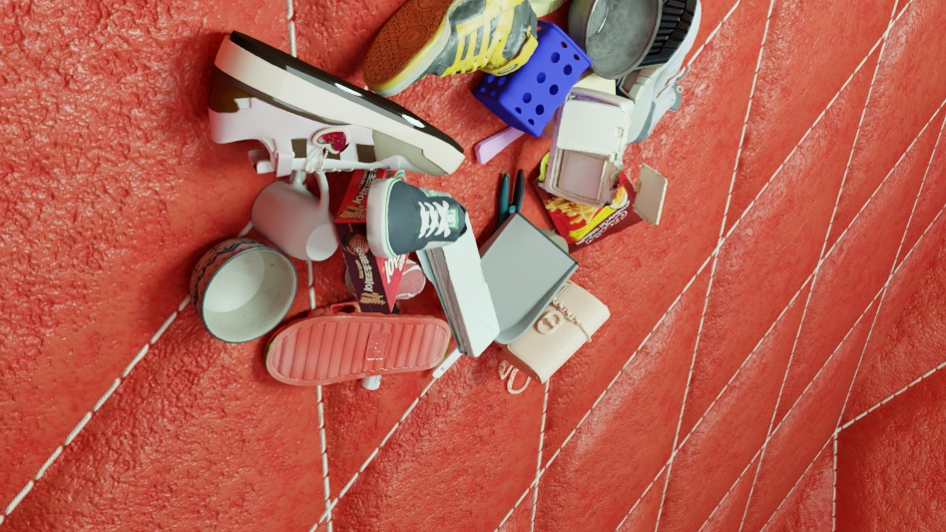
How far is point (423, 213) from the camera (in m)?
0.967
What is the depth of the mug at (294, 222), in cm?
99.1
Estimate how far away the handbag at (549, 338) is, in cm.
143.6
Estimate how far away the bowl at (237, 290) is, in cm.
99.6
